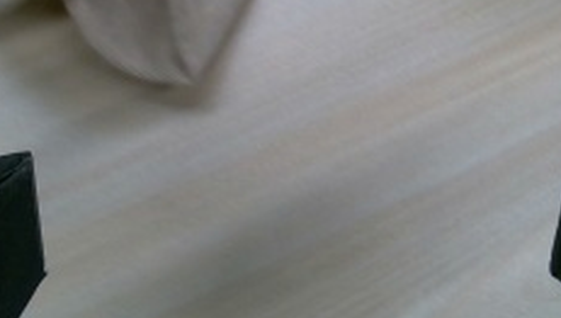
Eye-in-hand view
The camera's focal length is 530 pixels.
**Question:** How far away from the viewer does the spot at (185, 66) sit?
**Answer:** The camera sees the spot at (185, 66) at a depth of 6 inches.

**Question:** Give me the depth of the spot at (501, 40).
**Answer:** The picture puts the spot at (501, 40) at a depth of 6 inches.

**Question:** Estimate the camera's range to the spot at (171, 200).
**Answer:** The camera sees the spot at (171, 200) at a depth of 6 inches.

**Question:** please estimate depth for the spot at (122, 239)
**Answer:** The depth of the spot at (122, 239) is 6 inches.

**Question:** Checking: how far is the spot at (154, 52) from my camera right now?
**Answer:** Measured from the camera, the spot at (154, 52) is 6 inches away.

